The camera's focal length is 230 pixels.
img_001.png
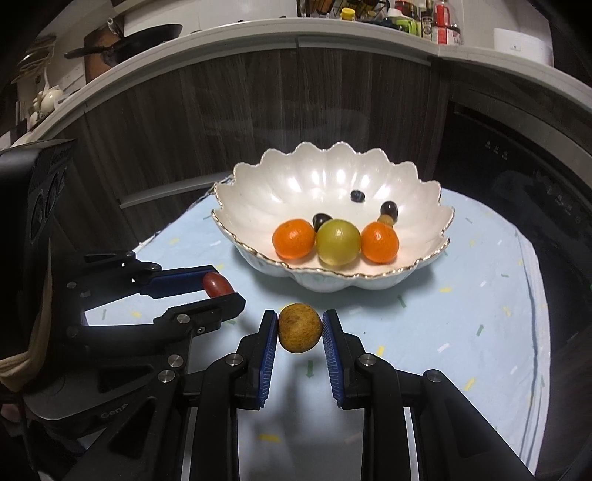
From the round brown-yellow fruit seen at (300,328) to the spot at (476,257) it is 10.9 inches.
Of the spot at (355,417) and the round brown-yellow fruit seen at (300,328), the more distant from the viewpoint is the spot at (355,417).
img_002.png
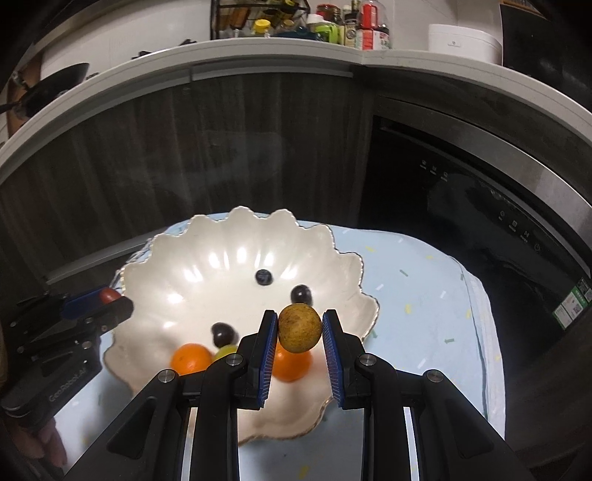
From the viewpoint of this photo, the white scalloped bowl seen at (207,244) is 11.6 inches away.
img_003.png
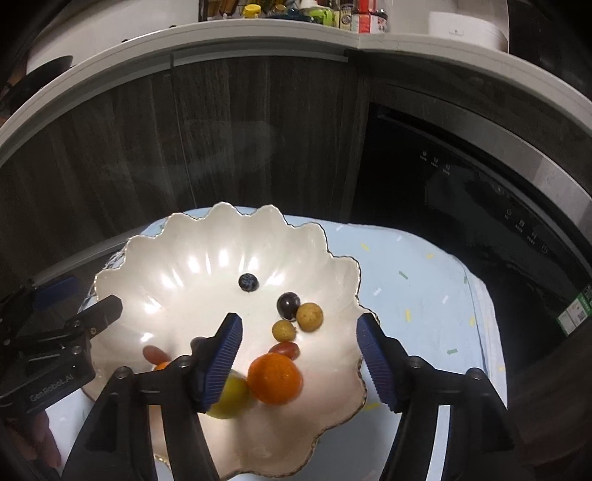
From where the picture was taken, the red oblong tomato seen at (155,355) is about 7.0 inches away.
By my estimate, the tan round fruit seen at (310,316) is 8.1 inches from the camera.
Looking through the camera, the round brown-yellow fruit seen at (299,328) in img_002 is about 4.4 inches away.
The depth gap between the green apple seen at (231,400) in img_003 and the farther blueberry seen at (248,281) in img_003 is 4.4 inches.
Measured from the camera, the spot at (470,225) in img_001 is 11.4 inches away.
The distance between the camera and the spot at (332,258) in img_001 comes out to 8.8 inches.
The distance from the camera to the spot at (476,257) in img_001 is 9.6 inches.
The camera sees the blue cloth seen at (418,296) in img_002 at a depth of 10.8 inches.
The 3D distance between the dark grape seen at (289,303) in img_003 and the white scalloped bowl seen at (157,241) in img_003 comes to 6.9 inches.
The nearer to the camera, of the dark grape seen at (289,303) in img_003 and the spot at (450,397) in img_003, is the spot at (450,397) in img_003.
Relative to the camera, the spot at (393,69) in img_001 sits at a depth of 15.3 inches.
